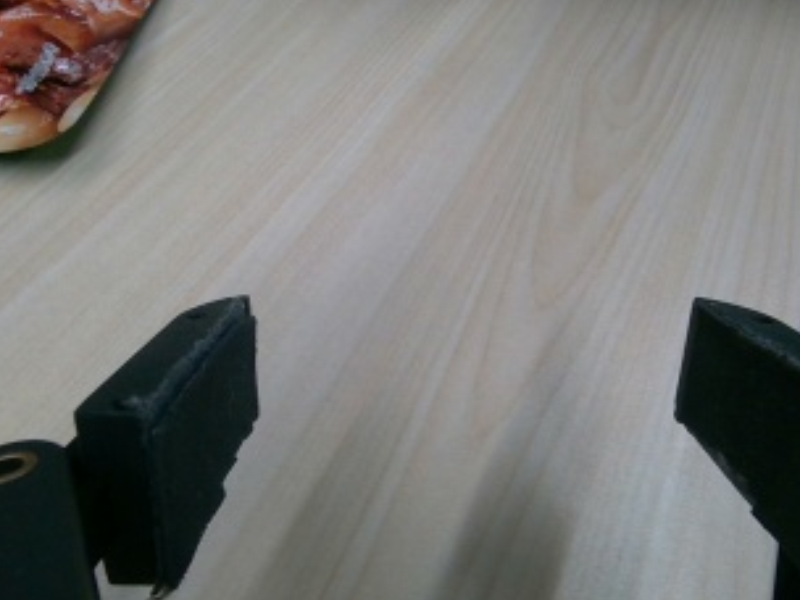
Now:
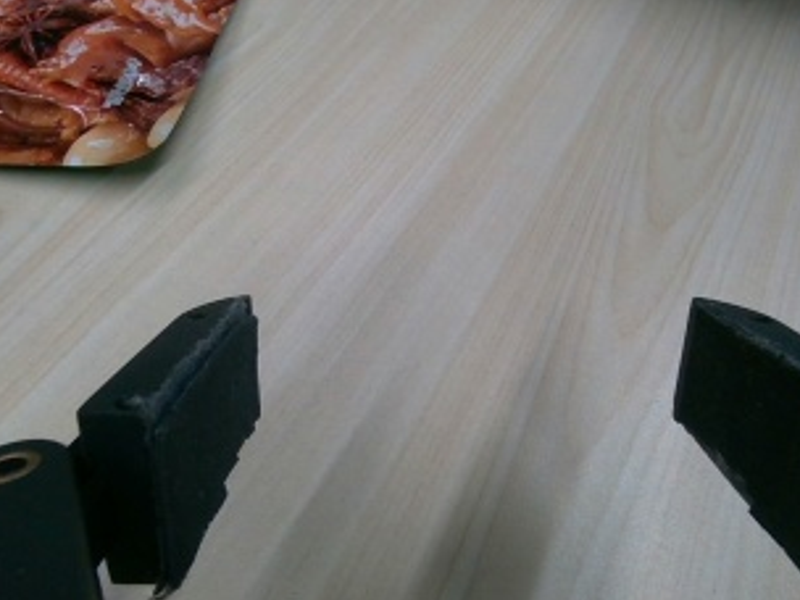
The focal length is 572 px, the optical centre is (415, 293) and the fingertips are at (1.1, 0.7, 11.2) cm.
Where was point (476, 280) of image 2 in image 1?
[393, 255]
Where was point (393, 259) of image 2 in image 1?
[309, 237]
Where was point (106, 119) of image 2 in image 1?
[18, 105]
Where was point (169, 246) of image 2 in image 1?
[80, 230]
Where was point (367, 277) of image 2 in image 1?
[281, 256]
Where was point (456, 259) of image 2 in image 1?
[374, 235]
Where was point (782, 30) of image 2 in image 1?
out of view
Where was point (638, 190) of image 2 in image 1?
[566, 163]
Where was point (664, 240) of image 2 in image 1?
[590, 212]
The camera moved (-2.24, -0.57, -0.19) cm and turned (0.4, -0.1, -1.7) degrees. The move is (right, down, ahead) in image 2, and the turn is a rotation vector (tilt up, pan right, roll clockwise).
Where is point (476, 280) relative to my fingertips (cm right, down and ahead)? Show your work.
Match in image 1: (393, 255)
Lens distortion: small
Without the rotation = (393, 255) rotated by (-0.4, 0.1, 1.7) degrees = (395, 258)
Parallax in x = 395 − 476 = -81 px
Pixels from centre = 395 − 415 = -20 px
Depth = (focal length × move right − pixels from centre × move ahead) / parallax = (572 × (-2.24) − (-20) × (-0.19)) / (-81) = (-1281.28 − 3.8) / (-81) = -1285.08 / (-81) = 15.9 cm
Right of the camera = (x − centre x) × depth / focal length = (476 − 415) × 15.9 / 572 = 1.7 cm
Down from the camera = (y − centre y) × depth / focal length = (280 − 293) × 15.9 / 572 = -0.4 cm
Offset = (right, down, depth) − fingertips = (1.7, -0.4, 15.9) − (1.1, 0.7, 11.2) = (0.6, -1.1, 4.7) cm
Would closing now pinch that exact spot? no
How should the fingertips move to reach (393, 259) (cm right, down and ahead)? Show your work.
Match in image 1: (309, 237)
Lens distortion: small
Without the rotation = (309, 237) rotated by (-0.4, 0.1, 1.7) degrees = (312, 238)
Parallax in x = 312 − 393 = -81 px
Pixels from centre = 312 − 415 = -103 px
Depth = (focal length × move right − pixels from centre × move ahead) / parallax = (572 × (-2.24) − (-103) × (-0.19)) / (-81) = (-1281.28 − 19.57) / (-81) = -1300.85 / (-81) = 16.1 cm
Right of the camera = (x − centre x) × depth / focal length = (393 − 415) × 16.1 / 572 = -0.6 cm
Down from the camera = (y − centre y) × depth / focal length = (259 − 293) × 16.1 / 572 = -1.0 cm
Offset = (right, down, depth) − fingertips = (-0.6, -1.0, 16.1) − (1.1, 0.7, 11.2) = (-1.7, -1.7, 4.9) cm
Would closing now pinch that exact spot? no
